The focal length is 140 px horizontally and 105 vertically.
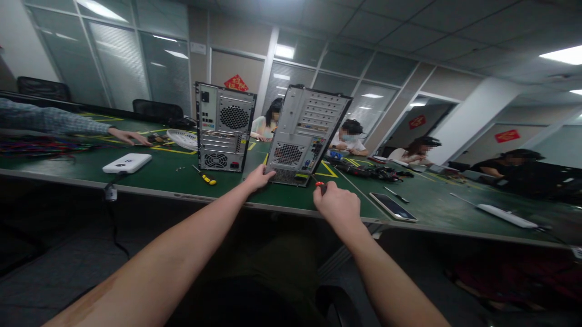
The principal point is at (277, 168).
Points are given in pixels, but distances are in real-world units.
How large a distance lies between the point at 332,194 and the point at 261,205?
20.8 centimetres

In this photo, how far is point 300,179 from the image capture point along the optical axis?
0.548 meters

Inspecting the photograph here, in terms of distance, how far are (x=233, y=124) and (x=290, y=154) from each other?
0.226 m

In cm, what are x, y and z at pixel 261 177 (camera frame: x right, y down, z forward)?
(-5.1, 3.7, 45.4)

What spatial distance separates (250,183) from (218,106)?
1.051 feet

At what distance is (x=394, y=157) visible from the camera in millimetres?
1756

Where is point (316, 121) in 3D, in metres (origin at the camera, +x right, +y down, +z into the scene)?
(0.115, -0.187, 0.423)

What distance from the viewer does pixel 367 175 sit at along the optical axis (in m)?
0.799

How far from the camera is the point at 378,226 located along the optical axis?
0.512 m

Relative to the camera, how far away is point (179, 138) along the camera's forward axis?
706 millimetres

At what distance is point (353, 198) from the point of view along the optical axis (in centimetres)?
30.8

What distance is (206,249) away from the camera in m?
0.228

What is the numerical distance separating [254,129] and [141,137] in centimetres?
101.4

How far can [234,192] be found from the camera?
36.0 centimetres

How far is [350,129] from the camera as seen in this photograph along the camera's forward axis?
1.417 metres

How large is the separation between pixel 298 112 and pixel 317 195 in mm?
302

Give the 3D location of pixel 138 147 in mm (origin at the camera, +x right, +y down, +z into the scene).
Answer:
(-643, -135, 668)

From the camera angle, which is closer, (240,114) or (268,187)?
(240,114)

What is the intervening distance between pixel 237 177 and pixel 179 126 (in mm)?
951
